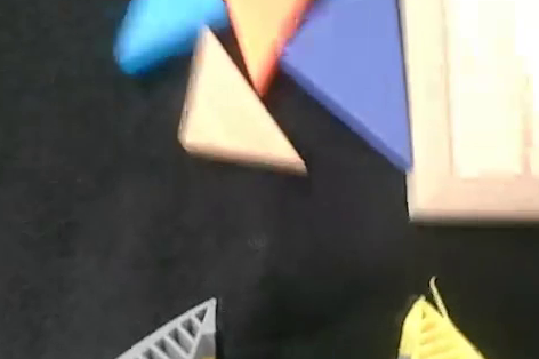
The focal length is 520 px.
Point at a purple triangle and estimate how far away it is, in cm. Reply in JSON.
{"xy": [344, 56], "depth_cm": 14.5}
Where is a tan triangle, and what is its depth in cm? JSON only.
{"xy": [227, 125], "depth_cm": 14.4}
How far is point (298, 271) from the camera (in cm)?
14.5
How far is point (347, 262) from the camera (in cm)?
14.5
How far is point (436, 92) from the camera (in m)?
0.142
